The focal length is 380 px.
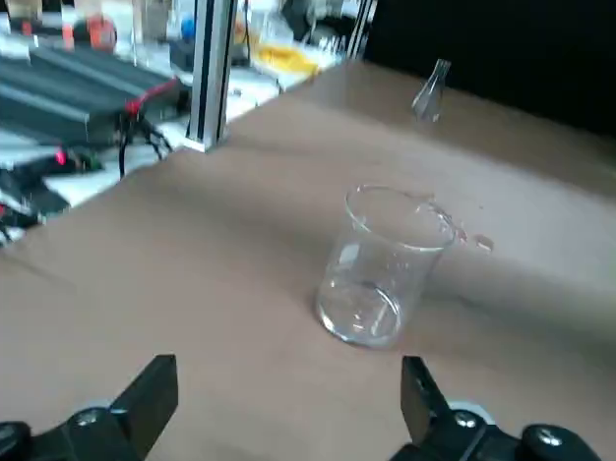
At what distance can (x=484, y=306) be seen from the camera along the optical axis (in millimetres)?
433

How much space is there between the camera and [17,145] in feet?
1.61

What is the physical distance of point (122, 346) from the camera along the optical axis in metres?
0.29

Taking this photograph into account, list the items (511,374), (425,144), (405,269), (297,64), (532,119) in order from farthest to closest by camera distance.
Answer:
(532,119), (297,64), (425,144), (511,374), (405,269)

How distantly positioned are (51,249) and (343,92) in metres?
0.91

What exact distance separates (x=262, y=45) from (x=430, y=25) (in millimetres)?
682

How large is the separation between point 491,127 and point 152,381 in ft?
4.11

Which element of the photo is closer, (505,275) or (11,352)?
(11,352)

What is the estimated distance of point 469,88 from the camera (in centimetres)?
154.1

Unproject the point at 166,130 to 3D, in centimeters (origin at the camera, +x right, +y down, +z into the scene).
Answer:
(-23.1, -16.4, 62.8)

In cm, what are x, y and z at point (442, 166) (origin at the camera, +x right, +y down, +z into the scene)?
(27.3, -13.0, 77.6)

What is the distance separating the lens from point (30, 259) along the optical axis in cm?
34.2

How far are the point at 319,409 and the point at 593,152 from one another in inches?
51.96

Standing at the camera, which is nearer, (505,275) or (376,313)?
(376,313)

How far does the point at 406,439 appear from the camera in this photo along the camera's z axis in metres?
0.28

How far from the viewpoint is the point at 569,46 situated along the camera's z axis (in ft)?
4.49

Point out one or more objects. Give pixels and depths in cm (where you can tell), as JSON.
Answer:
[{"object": "beaker", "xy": [381, 266]}, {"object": "conical flask", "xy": [430, 89], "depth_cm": 106.0}]

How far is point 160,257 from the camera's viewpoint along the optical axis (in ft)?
1.25
